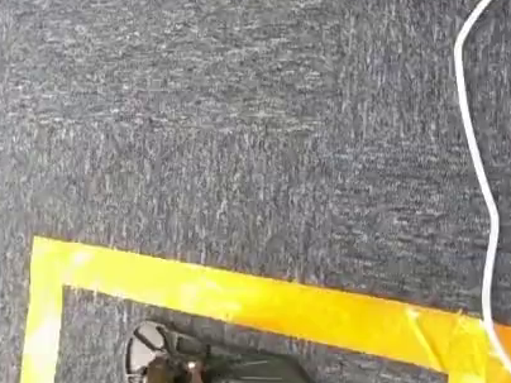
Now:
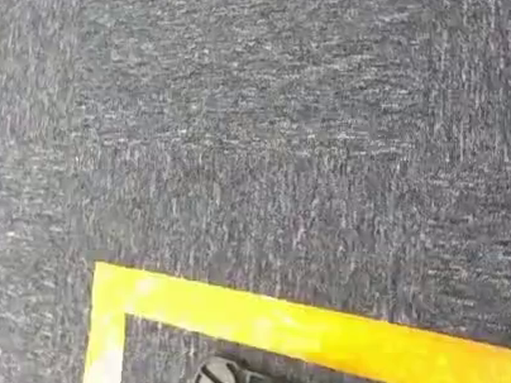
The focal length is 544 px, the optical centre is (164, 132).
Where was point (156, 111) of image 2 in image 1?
[90, 92]
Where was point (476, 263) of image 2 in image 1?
[375, 228]
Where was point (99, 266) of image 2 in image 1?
[37, 240]
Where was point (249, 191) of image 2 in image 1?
[177, 167]
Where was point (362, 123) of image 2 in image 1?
[279, 102]
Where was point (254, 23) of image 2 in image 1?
[182, 6]
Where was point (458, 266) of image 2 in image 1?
[360, 230]
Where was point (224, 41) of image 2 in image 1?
[154, 23]
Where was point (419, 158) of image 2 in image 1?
[328, 134]
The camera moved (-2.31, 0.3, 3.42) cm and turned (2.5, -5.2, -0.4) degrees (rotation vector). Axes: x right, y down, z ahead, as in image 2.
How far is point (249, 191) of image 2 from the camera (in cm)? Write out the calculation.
In image 1: (177, 167)
Lens distortion: small
Without the rotation = (177, 167) rotated by (-2.5, 5.2, 0.4) degrees = (226, 191)
Disparity in x = 226 − 249 = -23 px
Pixels from centre = 226 − 164 = 62 px
Depth = (focal length × move right − pixels from centre × move ahead) / disparity = (544 × (-2.31) − 62 × 3.42) / (-23) = (-1256.64 − 212.04) / (-23) = -1468.68 / (-23) = 63.9 cm
